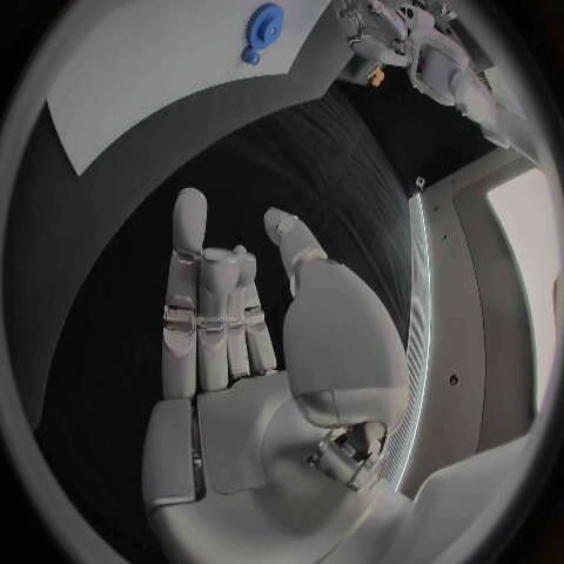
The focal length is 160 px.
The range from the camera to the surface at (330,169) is 1005mm.
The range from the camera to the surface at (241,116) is 261mm.
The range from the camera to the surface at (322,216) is 847mm.
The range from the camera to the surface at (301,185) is 830mm.
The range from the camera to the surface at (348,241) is 903mm.
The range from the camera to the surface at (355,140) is 1381mm.
